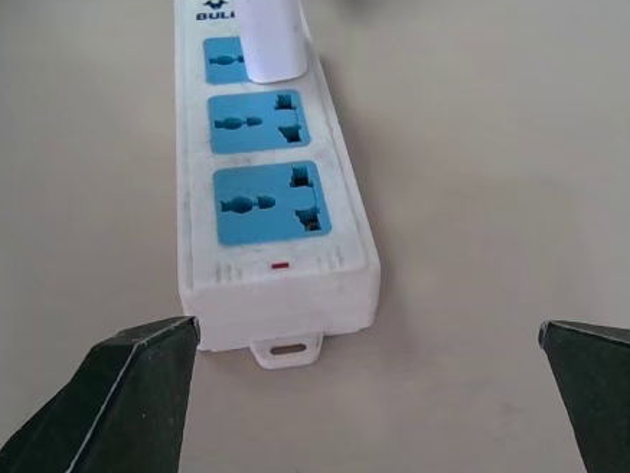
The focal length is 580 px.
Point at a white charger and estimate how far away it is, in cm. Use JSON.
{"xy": [264, 2], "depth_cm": 19.6}
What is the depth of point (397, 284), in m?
0.209
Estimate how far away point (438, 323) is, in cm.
19.8
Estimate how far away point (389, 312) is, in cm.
20.1
